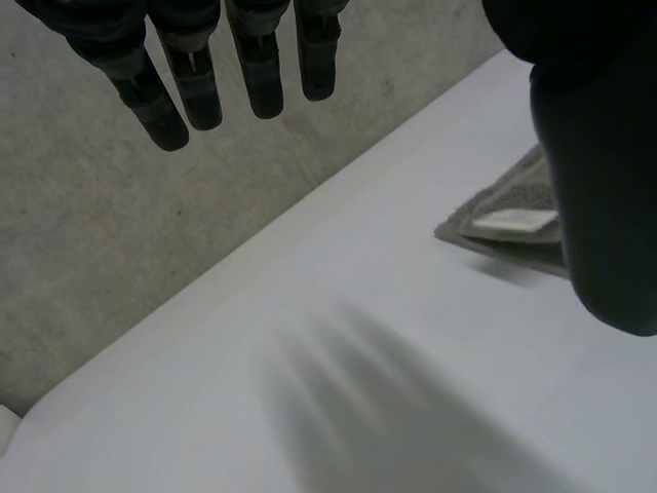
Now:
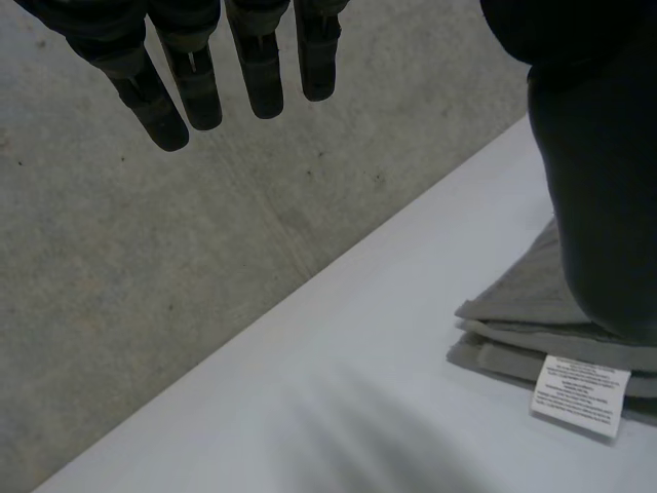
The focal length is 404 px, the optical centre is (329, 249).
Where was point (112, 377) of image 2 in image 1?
[127, 279]
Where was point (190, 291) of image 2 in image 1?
[198, 196]
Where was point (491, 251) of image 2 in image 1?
[505, 143]
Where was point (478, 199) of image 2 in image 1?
[492, 100]
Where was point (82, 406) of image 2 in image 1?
[100, 305]
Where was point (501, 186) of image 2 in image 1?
[516, 85]
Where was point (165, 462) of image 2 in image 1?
[187, 345]
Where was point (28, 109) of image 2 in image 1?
out of view
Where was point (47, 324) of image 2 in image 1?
[59, 225]
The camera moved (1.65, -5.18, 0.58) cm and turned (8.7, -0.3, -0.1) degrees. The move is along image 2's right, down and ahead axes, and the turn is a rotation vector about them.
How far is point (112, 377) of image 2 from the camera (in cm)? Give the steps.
In image 1: (127, 279)
Lens distortion: small
With the camera's turn undone = (127, 279) rotated by (-8.7, 0.3, 0.1) degrees = (125, 341)
Shift in y = 341 - 377 = -36 px
Pixels from centre = 341 - 249 = 92 px
Depth = (focal length · move down - pixels from centre · move ahead) / shift = (404 · (-5.18) - 92 · 0.58) / (-36) = (-2092.72 - 53.36) / (-36) = -2146.08 / (-36) = 59.6 cm
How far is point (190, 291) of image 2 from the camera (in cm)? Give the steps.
In image 1: (198, 196)
Lens distortion: small
With the camera's turn undone = (198, 196) rotated by (-8.7, 0.3, 0.1) degrees = (201, 257)
Shift in y = 257 - 291 = -34 px
Pixels from centre = 257 - 249 = 8 px
Depth = (focal length · move down - pixels from centre · move ahead) / shift = (404 · (-5.18) - 8 · 0.58) / (-34) = (-2092.72 - 4.64) / (-34) = -2097.36 / (-34) = 61.7 cm
